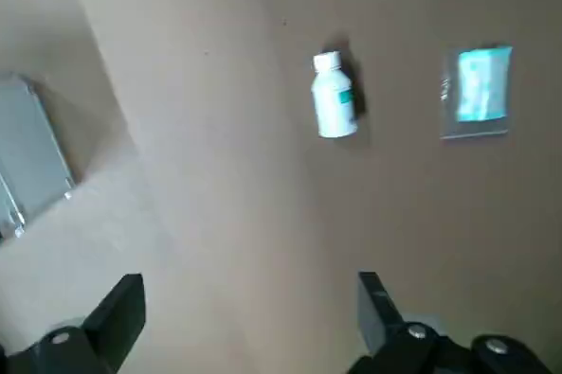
In gripper-forward terms, how far away is the disinfectant at 332,97 from the tips?
1. 0.20 meters
2. 0.30 meters
3. 0.10 meters
4. 0.14 meters
2. 0.30 meters
How far laterally do the gripper fingers have to travel to be aligned with the disinfectant at 332,97?
1. left by 0.08 meters
2. right by 0.08 meters
2. right by 0.08 meters
Where does the disinfectant at 332,97 lie vertically with respect to the gripper's line of approach, according to the wrist camera?
1. up by 0.08 meters
2. down by 0.08 meters
1. up by 0.08 meters
